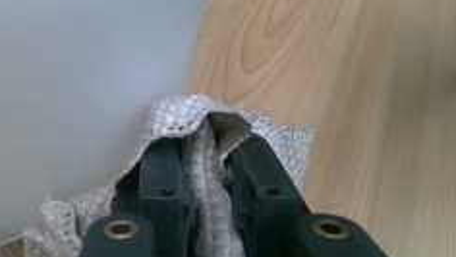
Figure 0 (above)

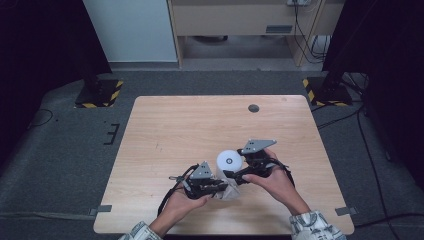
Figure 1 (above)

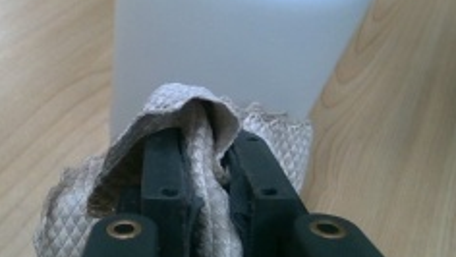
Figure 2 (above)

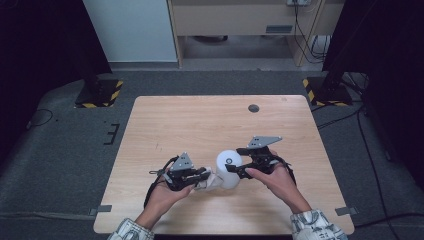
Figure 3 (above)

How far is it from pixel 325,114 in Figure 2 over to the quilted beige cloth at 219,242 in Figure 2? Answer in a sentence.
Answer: The Euclidean distance from pixel 325,114 in Figure 2 to the quilted beige cloth at 219,242 in Figure 2 measures 19.0 cm.
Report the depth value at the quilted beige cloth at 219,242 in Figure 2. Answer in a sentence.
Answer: Measured from the camera, the quilted beige cloth at 219,242 in Figure 2 is 8.6 cm away.
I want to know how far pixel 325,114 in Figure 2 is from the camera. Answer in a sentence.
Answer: By my estimate, pixel 325,114 in Figure 2 is 26.4 cm from the camera.
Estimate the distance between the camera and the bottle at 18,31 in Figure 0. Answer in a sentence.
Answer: Measured from the camera, the bottle at 18,31 in Figure 0 is 6.6 cm away.
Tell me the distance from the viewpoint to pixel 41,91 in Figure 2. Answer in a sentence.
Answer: The z-distance from the camera to pixel 41,91 in Figure 2 is 22.2 cm.
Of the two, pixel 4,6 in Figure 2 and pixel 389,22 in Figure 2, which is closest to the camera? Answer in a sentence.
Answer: Of pixel 4,6 in Figure 2 and pixel 389,22 in Figure 2, nearest the camera position is pixel 4,6 in Figure 2.
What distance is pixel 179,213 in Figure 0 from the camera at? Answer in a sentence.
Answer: The scene depth at pixel 179,213 in Figure 0 is 7.5 cm.
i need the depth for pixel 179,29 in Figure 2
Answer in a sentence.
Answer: The distance from the camera to pixel 179,29 in Figure 2 is 12.0 cm.
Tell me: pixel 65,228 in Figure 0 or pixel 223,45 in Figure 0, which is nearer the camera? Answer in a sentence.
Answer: When pixel 65,228 in Figure 0 and pixel 223,45 in Figure 0 are compared by distance to the camera, the closer is pixel 65,228 in Figure 0.
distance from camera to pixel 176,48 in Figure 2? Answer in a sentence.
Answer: The camera is separated from pixel 176,48 in Figure 2 by 11.9 cm.
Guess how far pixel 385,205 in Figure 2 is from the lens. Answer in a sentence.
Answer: The scene depth at pixel 385,205 in Figure 2 is 23.1 cm.
